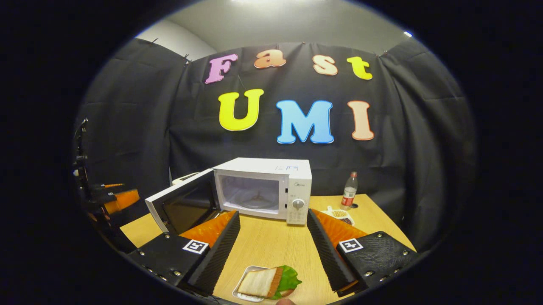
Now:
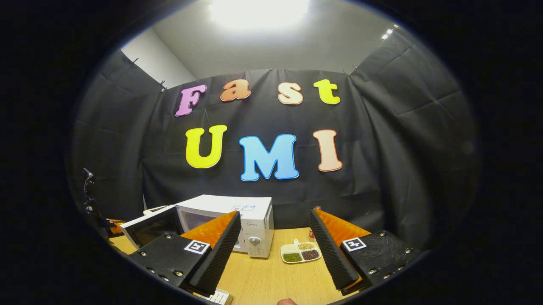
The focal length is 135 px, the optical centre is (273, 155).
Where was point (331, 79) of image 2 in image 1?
[363, 57]
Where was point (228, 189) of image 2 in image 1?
[263, 152]
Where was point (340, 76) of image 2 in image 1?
[371, 56]
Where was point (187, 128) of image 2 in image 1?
[220, 93]
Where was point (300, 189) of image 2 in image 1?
[334, 155]
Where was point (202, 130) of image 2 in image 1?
[236, 94]
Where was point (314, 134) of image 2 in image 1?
[349, 103]
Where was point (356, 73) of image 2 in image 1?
[387, 56]
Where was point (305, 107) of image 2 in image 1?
[340, 79]
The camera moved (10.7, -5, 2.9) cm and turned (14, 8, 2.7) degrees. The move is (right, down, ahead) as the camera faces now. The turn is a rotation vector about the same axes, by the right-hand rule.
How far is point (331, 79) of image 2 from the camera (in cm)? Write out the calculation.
Same point in image 1: (363, 57)
Lens distortion: too large to triangulate
Depth by eye ≈ 91.5 cm
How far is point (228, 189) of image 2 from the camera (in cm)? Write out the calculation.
Same point in image 1: (263, 152)
Lens distortion: too large to triangulate
Depth by eye ≈ 76.8 cm
